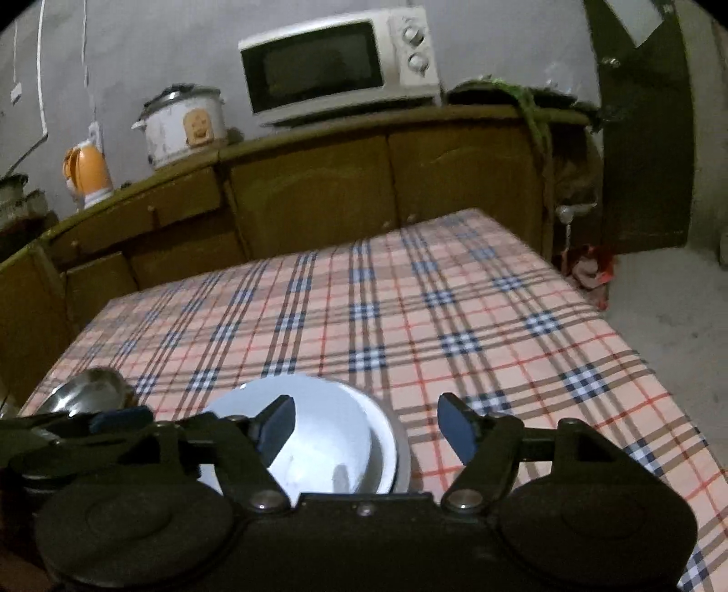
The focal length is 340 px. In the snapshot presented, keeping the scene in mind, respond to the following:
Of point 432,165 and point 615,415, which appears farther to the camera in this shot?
point 432,165

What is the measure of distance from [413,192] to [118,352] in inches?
26.37

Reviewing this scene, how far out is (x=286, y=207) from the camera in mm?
734

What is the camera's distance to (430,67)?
612 mm

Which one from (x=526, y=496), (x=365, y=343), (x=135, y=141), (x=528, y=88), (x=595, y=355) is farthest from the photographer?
(x=135, y=141)

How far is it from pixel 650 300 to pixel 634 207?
0.47 metres

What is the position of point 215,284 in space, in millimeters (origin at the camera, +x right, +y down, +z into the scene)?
(-291, -78, 595)

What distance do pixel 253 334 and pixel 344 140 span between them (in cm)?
47.3

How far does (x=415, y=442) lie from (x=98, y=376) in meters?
0.41

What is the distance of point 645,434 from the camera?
0.20 metres

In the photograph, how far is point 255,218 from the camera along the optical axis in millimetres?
745

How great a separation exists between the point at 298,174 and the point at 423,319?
19.16 inches

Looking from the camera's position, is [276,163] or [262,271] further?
[276,163]

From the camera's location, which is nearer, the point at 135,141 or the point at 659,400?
the point at 659,400

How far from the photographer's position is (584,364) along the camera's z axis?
0.941 feet

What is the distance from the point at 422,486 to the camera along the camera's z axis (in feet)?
0.74

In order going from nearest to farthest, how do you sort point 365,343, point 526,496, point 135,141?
1. point 526,496
2. point 365,343
3. point 135,141

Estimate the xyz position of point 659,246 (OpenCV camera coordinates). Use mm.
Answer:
(1504, -415, 1263)

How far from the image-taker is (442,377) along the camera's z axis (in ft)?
1.05

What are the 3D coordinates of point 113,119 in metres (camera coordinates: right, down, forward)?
(-1.065, -0.856, 0.920)

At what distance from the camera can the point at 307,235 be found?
0.77 m

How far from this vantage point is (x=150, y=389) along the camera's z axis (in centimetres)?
36.8

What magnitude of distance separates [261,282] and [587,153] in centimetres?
127.3
